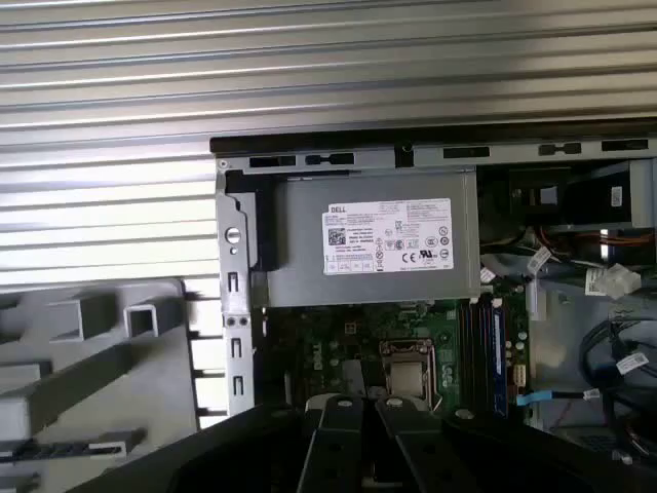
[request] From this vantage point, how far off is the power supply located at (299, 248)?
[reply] about 246 mm
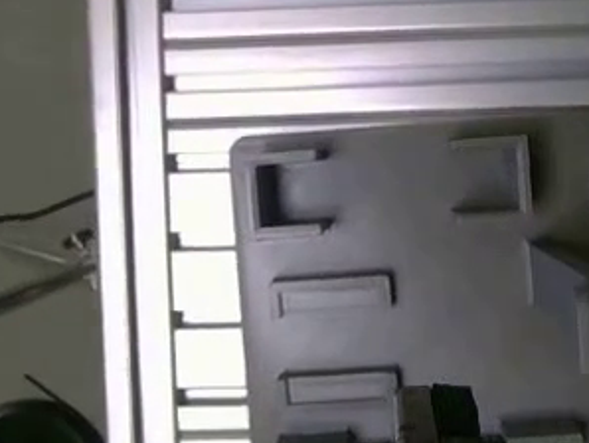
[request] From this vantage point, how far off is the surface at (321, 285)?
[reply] about 379 mm
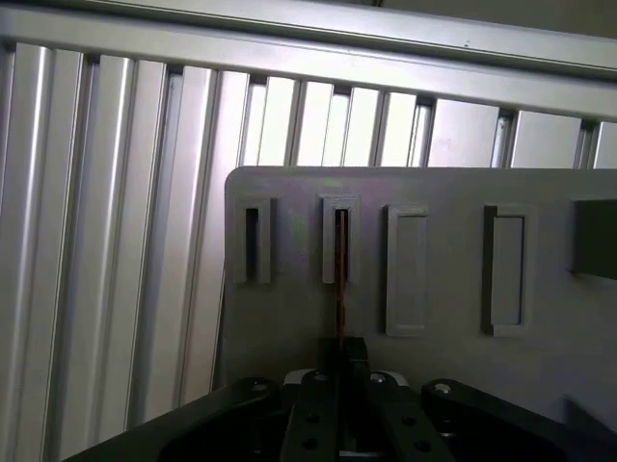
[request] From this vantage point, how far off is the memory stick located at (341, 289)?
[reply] about 169 mm
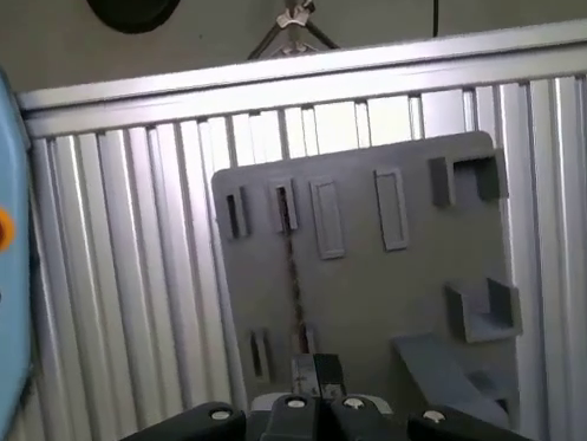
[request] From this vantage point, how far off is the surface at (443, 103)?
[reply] about 346 mm
